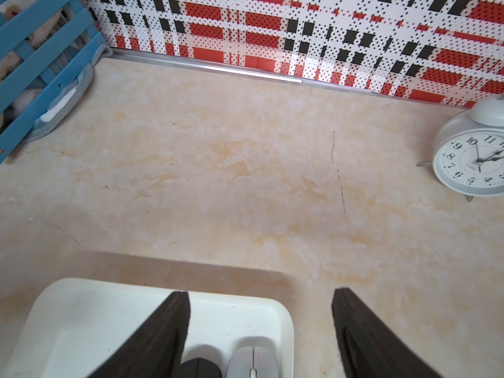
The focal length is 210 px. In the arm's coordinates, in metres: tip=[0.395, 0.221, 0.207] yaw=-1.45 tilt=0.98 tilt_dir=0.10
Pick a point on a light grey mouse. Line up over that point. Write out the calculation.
Light grey mouse: at (253, 363)
Spot straight below the gripper: (251, 312)
Error right in the image ≈ 0.003 m
Error up in the image ≈ -0.045 m
Image right, in the arm's axes = (cos(yaw), sin(yaw)) = (cos(-1.45), sin(-1.45)) = (0.121, -0.993)
Image up, in the arm's axes = (-sin(yaw), cos(yaw)) = (0.993, 0.121)
Move = error right · image right + error up · image up = 0.003 · (0.121, -0.993) + (-0.045) · (0.993, 0.121) = (-0.044, -0.008) m
Goal = tip + move = (0.395, 0.221) + (-0.044, -0.008) = (0.351, 0.213) m
Length of the move = √((-0.044)² + (-0.008)²) = 0.045 m
Lined up already (within 0.02 m)? 0.045 ≥ 0.02, so no
